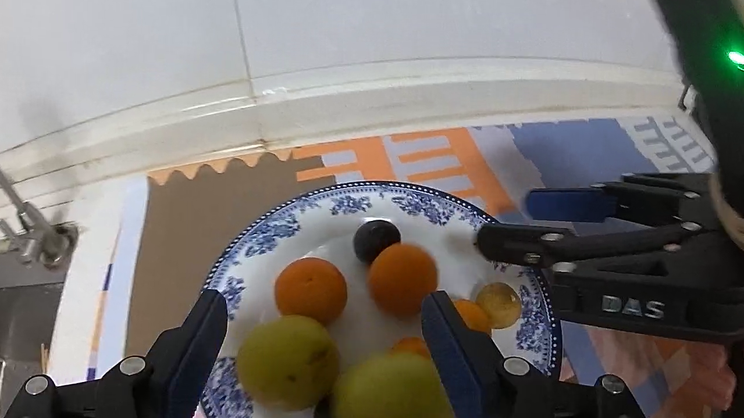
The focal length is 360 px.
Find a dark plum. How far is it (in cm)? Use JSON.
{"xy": [375, 239], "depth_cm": 21.5}
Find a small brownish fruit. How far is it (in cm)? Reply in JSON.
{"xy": [498, 304], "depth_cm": 17.5}
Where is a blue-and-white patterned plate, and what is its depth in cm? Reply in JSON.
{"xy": [304, 210], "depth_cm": 25.1}
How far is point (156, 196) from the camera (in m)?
0.283
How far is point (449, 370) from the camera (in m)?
0.085
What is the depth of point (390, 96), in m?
0.315
